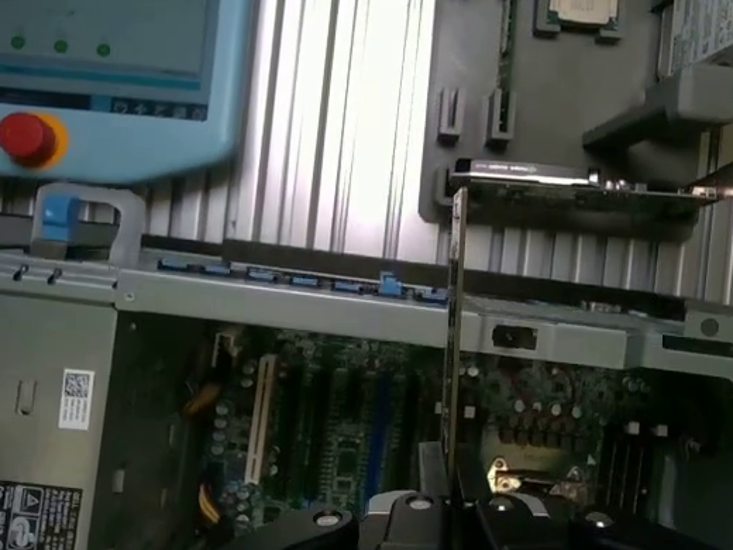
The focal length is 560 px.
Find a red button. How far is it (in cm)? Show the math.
Location: (26, 137)
Edge pixels: (26, 113), (26, 165)
Apparent span = 165 − 113 = 52 px
True span ≈ 3.2 cm
Distance = focal length × true span ÷ apparent span = 560 × 3.2 ÷ 52 = 34.5 cm
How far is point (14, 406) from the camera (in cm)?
23.7
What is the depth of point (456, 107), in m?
0.390
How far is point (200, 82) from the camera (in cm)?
37.1
